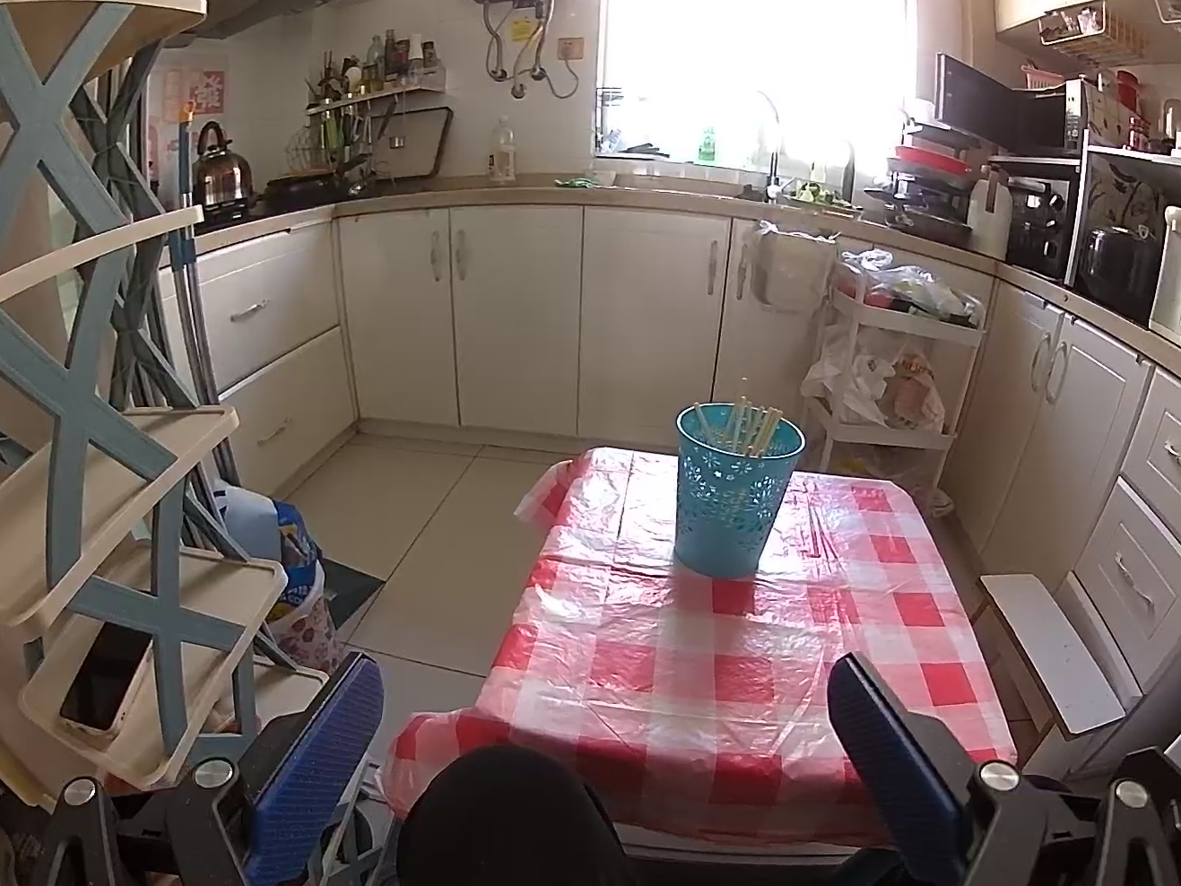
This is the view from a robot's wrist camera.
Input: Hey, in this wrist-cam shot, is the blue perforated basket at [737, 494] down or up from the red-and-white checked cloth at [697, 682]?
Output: up
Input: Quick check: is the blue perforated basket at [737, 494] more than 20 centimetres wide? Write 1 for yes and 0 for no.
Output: 0
